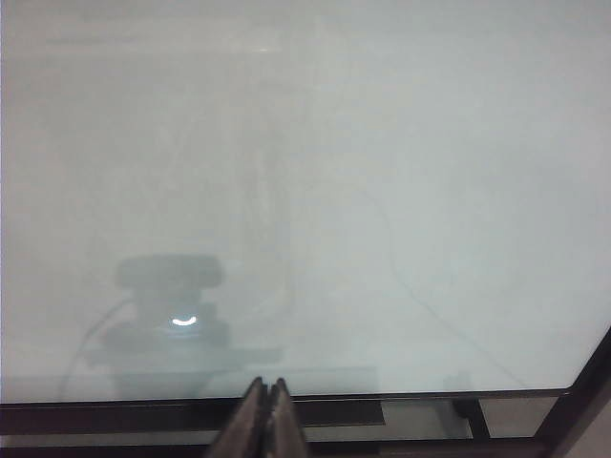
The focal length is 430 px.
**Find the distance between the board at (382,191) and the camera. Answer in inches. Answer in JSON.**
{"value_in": 13.1}

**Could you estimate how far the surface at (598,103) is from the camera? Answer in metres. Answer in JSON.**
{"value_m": 0.295}

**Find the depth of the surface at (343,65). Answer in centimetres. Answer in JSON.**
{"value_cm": 27.0}

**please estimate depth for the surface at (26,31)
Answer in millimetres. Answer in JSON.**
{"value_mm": 248}

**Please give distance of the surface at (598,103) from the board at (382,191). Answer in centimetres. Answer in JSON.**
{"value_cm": 15.5}

